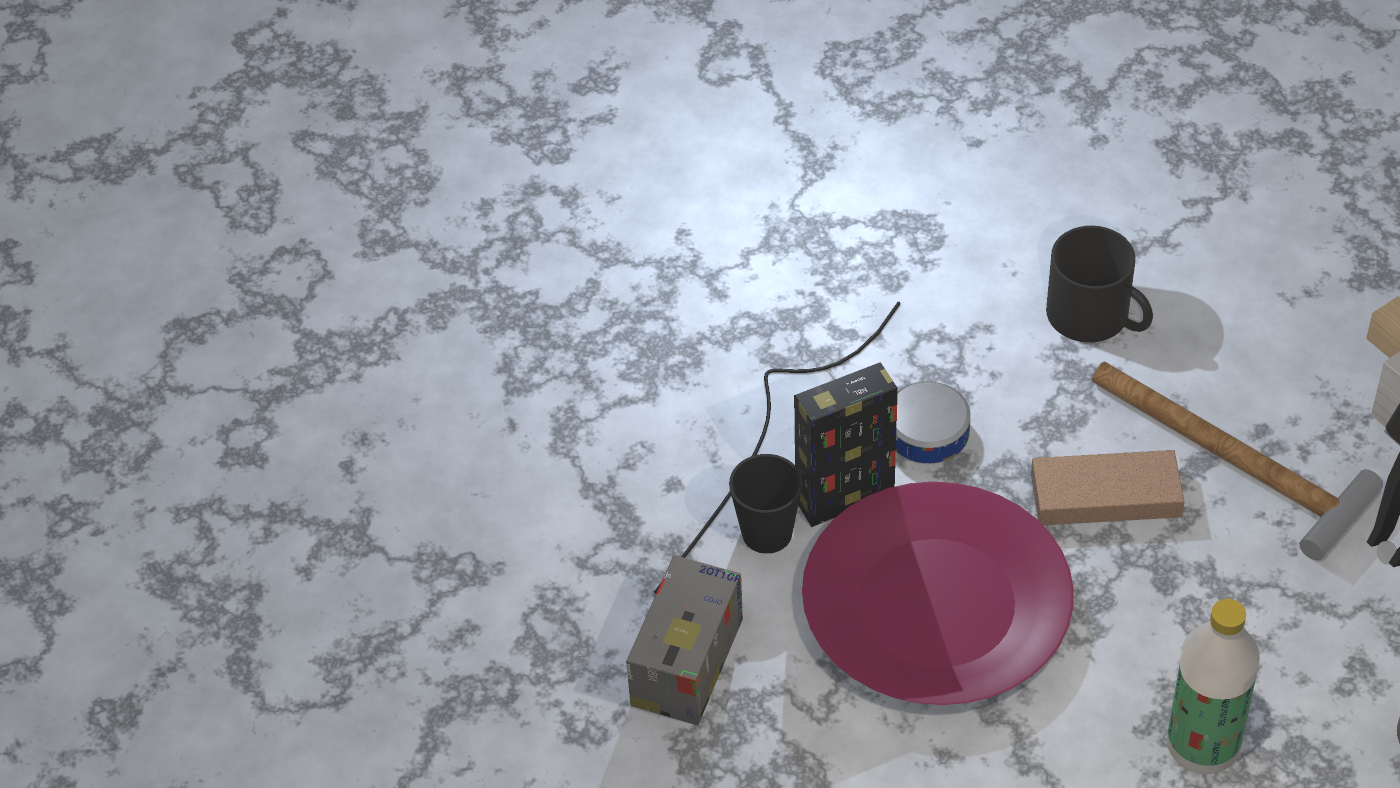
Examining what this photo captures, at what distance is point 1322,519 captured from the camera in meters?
2.794

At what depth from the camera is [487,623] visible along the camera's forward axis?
2.780 metres

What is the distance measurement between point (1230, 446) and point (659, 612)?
0.612 m

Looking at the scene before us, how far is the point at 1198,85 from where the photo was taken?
3202mm

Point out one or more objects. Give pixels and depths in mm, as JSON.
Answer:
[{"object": "plate", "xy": [937, 593], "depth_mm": 2779}, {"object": "coin", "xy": [1386, 551], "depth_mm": 2609}]

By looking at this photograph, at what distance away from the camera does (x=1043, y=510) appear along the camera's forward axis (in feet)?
9.218

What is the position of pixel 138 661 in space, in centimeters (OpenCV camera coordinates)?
(-54.5, 25.9, 276.6)

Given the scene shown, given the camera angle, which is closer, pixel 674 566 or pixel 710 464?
pixel 674 566

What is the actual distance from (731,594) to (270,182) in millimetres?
805

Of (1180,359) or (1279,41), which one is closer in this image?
(1180,359)

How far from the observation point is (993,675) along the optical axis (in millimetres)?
2706

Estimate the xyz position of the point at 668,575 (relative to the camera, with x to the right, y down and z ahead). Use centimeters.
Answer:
(-3.0, 17.3, 271.2)

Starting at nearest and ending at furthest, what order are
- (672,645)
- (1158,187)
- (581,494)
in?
(672,645)
(581,494)
(1158,187)

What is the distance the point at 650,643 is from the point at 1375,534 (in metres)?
0.674

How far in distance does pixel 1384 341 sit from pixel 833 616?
2.174 feet

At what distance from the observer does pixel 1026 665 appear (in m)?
2.704

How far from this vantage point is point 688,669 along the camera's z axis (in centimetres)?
264.5

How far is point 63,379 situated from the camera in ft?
9.814
